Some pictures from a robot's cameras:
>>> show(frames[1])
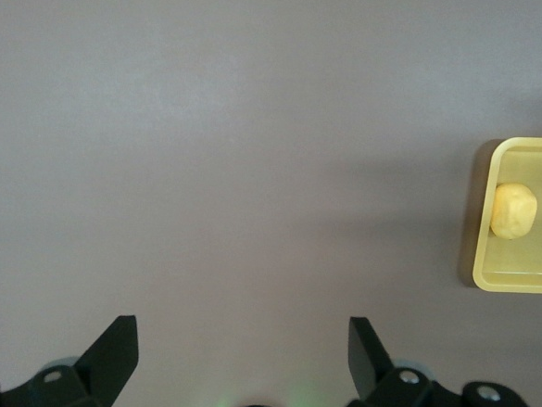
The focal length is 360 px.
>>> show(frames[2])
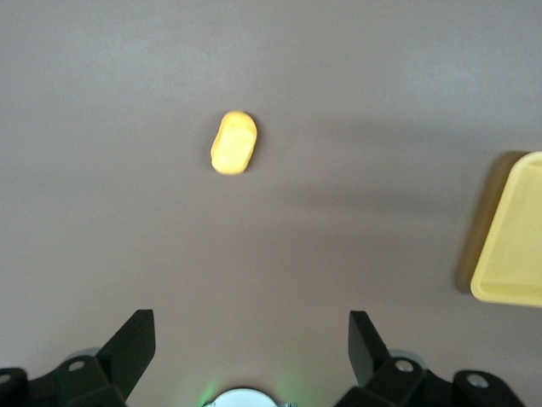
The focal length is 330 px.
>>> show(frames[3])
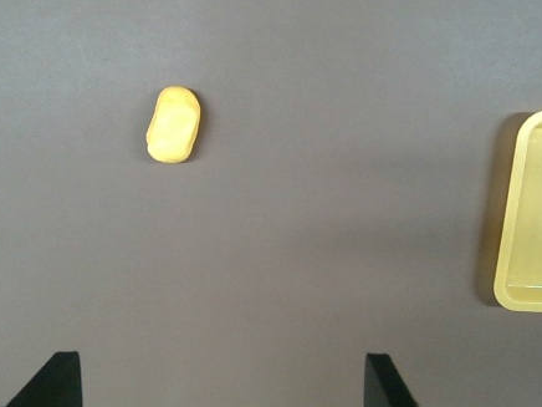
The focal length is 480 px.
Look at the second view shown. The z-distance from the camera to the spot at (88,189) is 0.538 meters.
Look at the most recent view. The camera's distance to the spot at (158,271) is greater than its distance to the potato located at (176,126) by 0.086 meters.
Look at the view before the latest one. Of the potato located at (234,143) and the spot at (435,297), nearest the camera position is the potato located at (234,143).
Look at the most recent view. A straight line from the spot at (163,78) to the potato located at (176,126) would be 0.080 meters long.
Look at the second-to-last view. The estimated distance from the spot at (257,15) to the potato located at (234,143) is 0.177 meters.
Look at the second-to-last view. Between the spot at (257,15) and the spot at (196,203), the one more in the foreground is the spot at (257,15).
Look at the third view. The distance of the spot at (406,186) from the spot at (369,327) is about 0.199 meters.
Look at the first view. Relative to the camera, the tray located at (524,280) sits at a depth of 0.621 meters.
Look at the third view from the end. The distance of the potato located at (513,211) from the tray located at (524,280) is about 0.144 meters.
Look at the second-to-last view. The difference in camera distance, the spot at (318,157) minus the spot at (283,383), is -0.143 meters.
